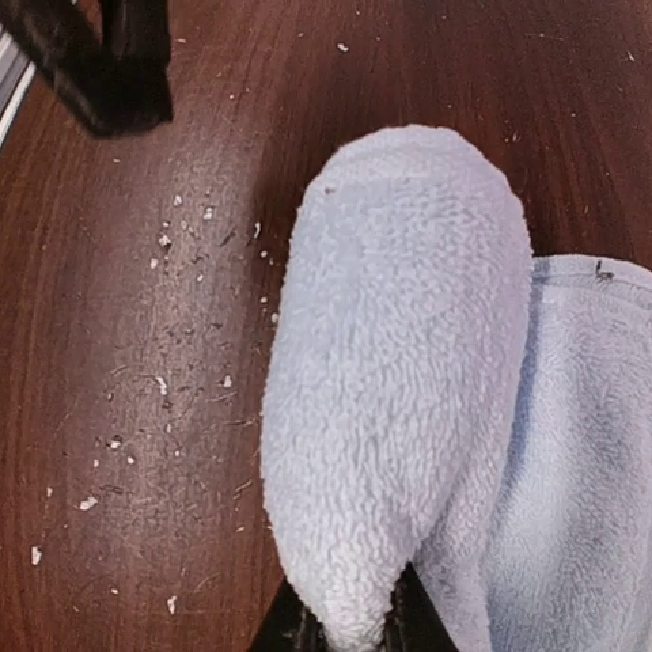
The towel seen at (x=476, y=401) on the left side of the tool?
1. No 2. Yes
1. No
